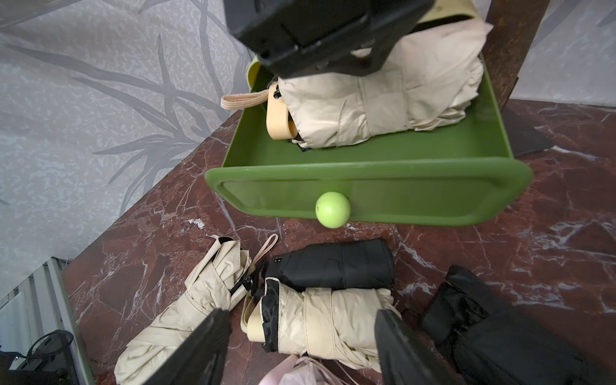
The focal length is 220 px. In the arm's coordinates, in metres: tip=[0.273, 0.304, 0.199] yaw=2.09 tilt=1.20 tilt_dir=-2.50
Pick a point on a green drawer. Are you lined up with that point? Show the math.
Green drawer: at (366, 186)
Going straight down, the gripper lands at: (348, 359)
Error right in the picture ≈ 0.040 m
Error up in the picture ≈ 0.061 m
Picture right, in the arm's axes = (cos(yaw), sin(yaw)) = (cos(2.09), sin(2.09)) = (-0.496, 0.868)
Picture up, in the arm's axes = (-sin(yaw), cos(yaw)) = (-0.868, -0.496)
Move = error right × picture right + error up × picture up = 0.040 × (-0.496, 0.868) + 0.061 × (-0.868, -0.496) = (-0.073, 0.004) m
Goal = tip + move = (0.273, 0.304) + (-0.073, 0.004) = (0.200, 0.308) m
Length of the move = √((-0.073)² + 0.004²) = 0.073 m
Lined up (within 0.02 m)? 0.073 ≥ 0.02, so no
